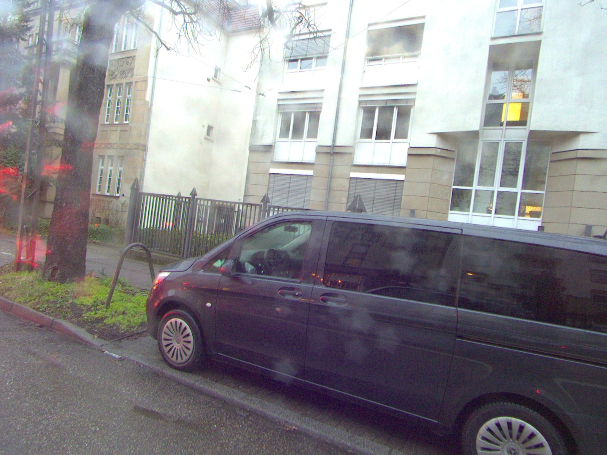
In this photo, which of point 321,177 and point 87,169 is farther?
point 321,177

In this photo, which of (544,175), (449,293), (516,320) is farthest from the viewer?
(544,175)

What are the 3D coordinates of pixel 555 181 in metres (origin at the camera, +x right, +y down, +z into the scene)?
(8.09, -1.42, 12.13)

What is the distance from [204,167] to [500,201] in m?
17.8

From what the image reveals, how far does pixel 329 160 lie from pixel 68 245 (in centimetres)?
1067

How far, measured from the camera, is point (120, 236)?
17.4m

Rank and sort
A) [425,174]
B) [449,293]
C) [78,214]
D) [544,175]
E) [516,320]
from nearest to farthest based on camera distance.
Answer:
[516,320] < [449,293] < [78,214] < [425,174] < [544,175]

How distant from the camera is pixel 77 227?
6.48 metres

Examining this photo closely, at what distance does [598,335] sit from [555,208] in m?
11.4

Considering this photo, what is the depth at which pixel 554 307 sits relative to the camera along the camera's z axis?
2.55 m

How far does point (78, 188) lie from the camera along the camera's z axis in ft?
21.2

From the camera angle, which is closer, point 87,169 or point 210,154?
point 87,169

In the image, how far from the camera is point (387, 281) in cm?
306

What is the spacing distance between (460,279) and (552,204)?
11.5m

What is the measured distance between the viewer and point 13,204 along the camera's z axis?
1484 centimetres

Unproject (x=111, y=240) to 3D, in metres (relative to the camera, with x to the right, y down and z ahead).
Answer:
(-8.88, 0.58, 17.22)

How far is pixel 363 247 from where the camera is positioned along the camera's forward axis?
3.24 meters

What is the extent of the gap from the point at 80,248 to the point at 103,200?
49.9 ft

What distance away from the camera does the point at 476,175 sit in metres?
13.4

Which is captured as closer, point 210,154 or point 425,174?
point 425,174

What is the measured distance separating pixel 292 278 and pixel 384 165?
11.6 meters

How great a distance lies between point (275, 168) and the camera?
1644cm

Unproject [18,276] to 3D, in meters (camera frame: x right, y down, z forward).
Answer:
(-5.04, 0.83, 6.53)
